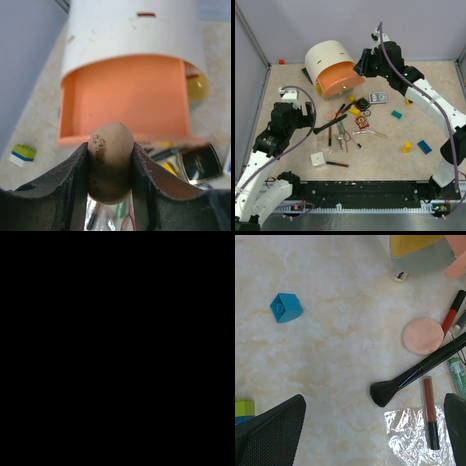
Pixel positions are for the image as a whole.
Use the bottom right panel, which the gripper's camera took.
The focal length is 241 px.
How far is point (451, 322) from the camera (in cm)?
36.8
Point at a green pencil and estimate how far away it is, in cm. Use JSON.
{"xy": [460, 379], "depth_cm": 34.6}
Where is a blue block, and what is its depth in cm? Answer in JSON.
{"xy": [285, 307], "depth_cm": 33.8}
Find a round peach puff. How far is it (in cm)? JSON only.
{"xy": [423, 335], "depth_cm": 35.7}
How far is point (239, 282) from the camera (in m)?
0.376
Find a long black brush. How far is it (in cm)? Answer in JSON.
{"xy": [424, 368], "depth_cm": 35.2}
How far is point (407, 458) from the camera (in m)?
0.337
